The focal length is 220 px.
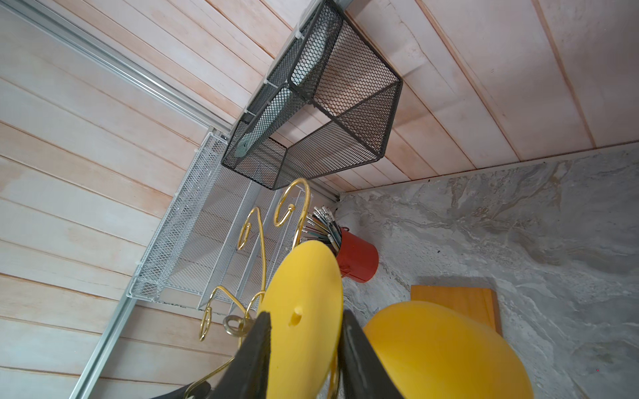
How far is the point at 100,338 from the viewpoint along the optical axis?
458mm

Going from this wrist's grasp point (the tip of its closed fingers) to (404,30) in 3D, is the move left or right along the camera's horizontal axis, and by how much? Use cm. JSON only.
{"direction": "right", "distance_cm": 12.7}

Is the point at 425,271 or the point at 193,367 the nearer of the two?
the point at 425,271

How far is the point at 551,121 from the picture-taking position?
0.996 ft

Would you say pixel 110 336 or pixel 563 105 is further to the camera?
pixel 110 336

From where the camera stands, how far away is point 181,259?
55.1 centimetres

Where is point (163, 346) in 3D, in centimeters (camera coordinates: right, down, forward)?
(-33.2, 33.6, 53.0)

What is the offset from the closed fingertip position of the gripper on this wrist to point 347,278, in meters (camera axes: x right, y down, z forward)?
(0.111, 0.147, 0.473)

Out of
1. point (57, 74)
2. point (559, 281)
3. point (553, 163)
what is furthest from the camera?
point (57, 74)

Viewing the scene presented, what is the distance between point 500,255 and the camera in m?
0.330

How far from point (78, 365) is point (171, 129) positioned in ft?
1.695

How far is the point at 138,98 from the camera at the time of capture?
53.8cm

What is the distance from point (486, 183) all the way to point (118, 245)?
29.79 inches

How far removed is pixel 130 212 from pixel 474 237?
0.702m

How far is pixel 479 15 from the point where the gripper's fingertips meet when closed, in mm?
334

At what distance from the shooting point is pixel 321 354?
0.080 meters

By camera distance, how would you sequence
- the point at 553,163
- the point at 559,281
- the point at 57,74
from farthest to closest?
the point at 57,74 → the point at 553,163 → the point at 559,281

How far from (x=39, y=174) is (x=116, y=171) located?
0.407 ft

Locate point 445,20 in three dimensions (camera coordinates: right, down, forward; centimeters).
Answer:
(16.3, -18.8, 25.4)

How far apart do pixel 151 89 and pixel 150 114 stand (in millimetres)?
55

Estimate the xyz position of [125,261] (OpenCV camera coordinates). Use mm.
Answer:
(-406, 141, 508)

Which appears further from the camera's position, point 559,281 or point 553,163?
point 553,163

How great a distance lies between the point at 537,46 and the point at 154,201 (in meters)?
0.707

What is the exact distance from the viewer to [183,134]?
582mm

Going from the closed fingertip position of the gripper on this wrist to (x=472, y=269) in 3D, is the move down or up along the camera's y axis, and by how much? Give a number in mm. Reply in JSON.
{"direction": "down", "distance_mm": 60}

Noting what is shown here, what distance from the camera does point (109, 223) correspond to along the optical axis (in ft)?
1.638

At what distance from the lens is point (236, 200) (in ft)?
2.072
